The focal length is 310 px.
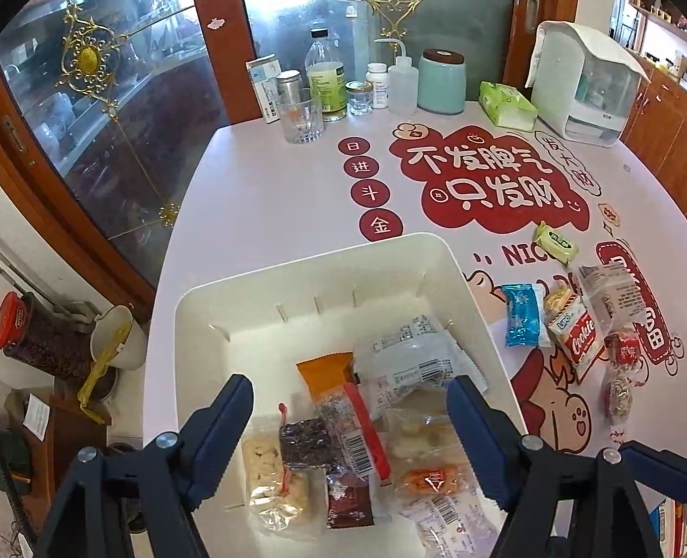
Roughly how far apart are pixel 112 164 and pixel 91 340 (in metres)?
0.740

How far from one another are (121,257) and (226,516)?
1.049m

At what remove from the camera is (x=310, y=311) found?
303 mm

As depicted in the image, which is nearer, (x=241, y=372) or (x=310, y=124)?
(x=241, y=372)

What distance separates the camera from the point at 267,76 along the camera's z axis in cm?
49.9

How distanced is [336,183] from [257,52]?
1.219 feet

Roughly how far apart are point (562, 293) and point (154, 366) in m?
0.474

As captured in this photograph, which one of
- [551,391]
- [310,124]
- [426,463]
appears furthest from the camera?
[310,124]

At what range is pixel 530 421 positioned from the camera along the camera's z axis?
9.00 inches

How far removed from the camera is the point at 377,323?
0.297m

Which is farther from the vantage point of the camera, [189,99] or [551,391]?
[189,99]

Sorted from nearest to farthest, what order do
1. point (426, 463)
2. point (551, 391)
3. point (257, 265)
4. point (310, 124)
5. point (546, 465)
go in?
point (546, 465)
point (426, 463)
point (551, 391)
point (257, 265)
point (310, 124)

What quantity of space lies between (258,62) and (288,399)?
59.8 centimetres

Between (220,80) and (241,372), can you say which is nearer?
(241,372)

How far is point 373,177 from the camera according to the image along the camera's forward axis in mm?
432

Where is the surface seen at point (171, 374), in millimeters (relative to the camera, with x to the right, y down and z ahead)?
(-190, 102, 284)

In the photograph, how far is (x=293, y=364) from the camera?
0.281 meters

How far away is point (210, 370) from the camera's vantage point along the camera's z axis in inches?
9.89

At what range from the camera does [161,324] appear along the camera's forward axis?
1.052 feet

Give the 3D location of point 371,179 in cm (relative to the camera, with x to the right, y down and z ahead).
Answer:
(4.1, -14.6, 42.9)

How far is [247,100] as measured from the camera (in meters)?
0.547

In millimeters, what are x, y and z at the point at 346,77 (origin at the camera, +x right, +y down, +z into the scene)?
(6, -433, 549)

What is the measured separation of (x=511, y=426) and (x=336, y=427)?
16.9 centimetres
